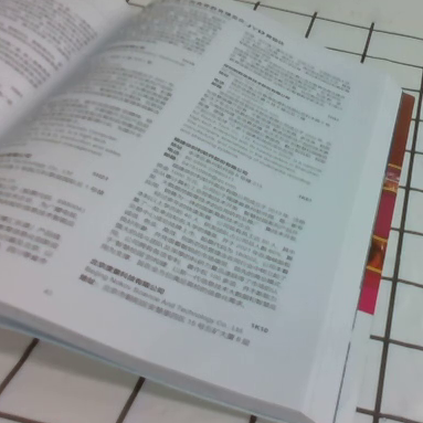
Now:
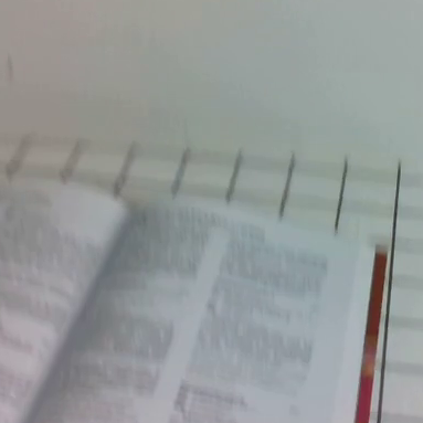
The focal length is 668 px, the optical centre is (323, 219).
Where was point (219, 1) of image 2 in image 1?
out of view
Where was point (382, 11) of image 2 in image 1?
out of view
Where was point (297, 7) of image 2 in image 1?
out of view
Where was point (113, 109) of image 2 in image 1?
out of view
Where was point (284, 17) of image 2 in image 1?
out of view
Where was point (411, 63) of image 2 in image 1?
out of view
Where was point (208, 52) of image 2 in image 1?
out of view
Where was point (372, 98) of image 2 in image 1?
out of view
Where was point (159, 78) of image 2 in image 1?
out of view
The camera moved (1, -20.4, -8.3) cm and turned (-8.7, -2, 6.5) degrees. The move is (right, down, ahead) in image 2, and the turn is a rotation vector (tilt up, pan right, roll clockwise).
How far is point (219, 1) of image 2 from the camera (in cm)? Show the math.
In image 1: out of view, so can't triangulate
Estimated depth ~ 48.7 cm
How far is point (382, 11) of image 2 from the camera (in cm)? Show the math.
In image 1: out of view, so can't triangulate
Estimated depth ~ 48.1 cm
